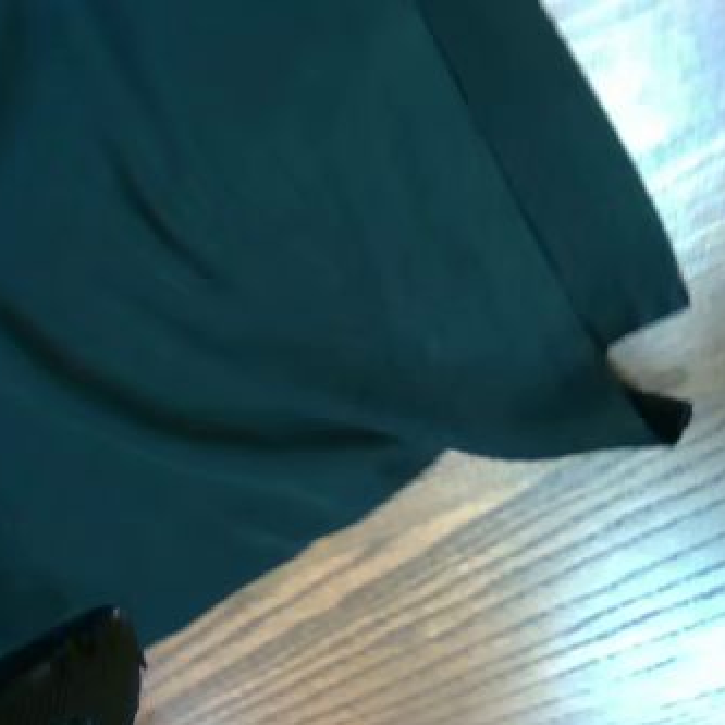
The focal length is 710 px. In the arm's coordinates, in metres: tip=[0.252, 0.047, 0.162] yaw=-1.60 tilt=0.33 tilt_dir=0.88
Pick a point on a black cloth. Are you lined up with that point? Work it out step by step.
Black cloth: pixel (218, 251)
Spot straight below the gripper: (588, 380)
Error right in the picture ≈ -0.152 m
Error up in the picture ≈ 0.045 m
Picture right, in the arm's axes = (cos(yaw), sin(yaw)) = (cos(-1.60), sin(-1.60)) = (-0.029, -1.000)
Picture up, in the arm's axes = (-sin(yaw), cos(yaw)) = (1.000, -0.029)
Move = error right · picture right + error up · picture up = -0.152 · (-0.029, -1.000) + 0.045 · (1.000, -0.029) = (0.049, 0.151) m
Goal = tip + move = (0.252, 0.047) + (0.049, 0.151) = (0.301, 0.198) m
Length of the move = √(0.049² + 0.151²) = 0.159 m
Lined up (within 0.02 m)? 0.159 ≥ 0.02, so no
